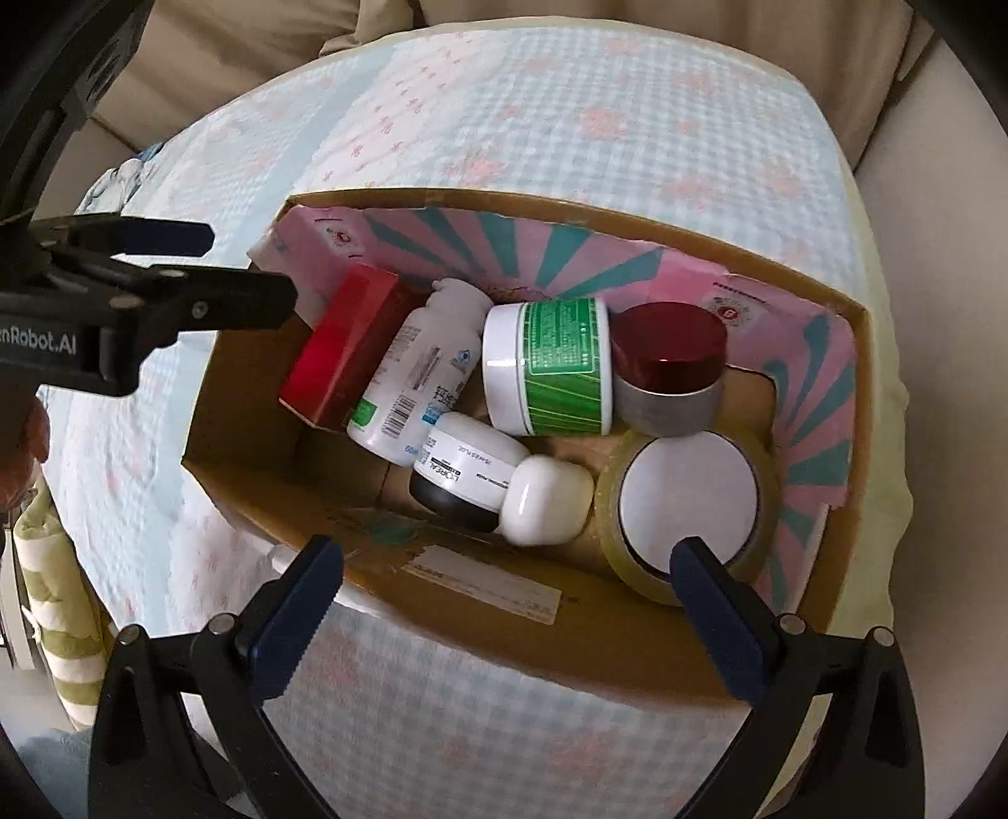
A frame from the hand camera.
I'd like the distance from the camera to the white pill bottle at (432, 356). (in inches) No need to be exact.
8 inches
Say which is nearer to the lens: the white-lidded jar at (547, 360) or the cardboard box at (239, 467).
The white-lidded jar
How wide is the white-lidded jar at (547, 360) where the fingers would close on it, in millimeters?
55 millimeters
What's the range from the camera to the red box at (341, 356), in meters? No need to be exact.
0.20 meters
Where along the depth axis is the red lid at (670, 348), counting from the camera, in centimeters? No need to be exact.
14 centimeters
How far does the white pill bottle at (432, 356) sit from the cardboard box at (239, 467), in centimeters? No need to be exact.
13 centimeters
